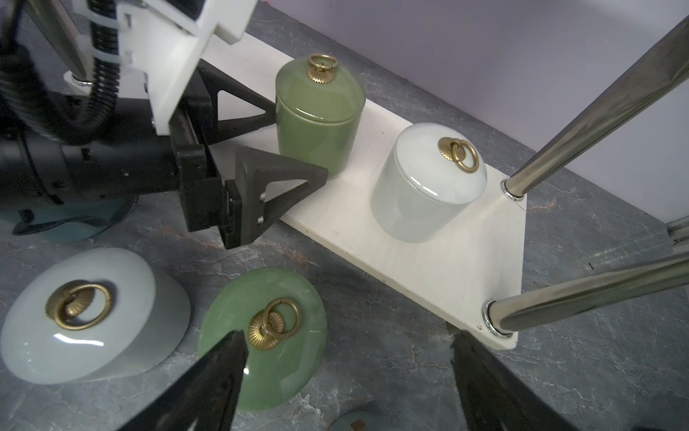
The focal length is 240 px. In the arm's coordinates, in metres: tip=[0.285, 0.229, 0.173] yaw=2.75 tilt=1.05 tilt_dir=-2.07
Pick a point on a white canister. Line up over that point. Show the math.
White canister: pixel (93, 317)
Spot straight below the gripper: (325, 360)
Offset right in the image ≈ -0.139 m
Offset up in the image ≈ 0.017 m
Image right, in the arm's axes = (cos(yaw), sin(yaw)) = (cos(2.75), sin(2.75)) = (-0.924, 0.382)
Image up, in the arm's axes = (-sin(yaw), cos(yaw)) = (-0.382, -0.924)
Move = offset right * image right + offset up * image up = -0.139 * (-0.924, 0.382) + 0.017 * (-0.382, -0.924) = (0.122, -0.069) m
Target = tip + move = (0.285, 0.229) + (0.122, -0.069) = (0.407, 0.160) m
Distance to move = sqrt(0.122^2 + (-0.069)^2) = 0.140 m
Already lined up (within 0.02 m)? 0.140 >= 0.02, so no
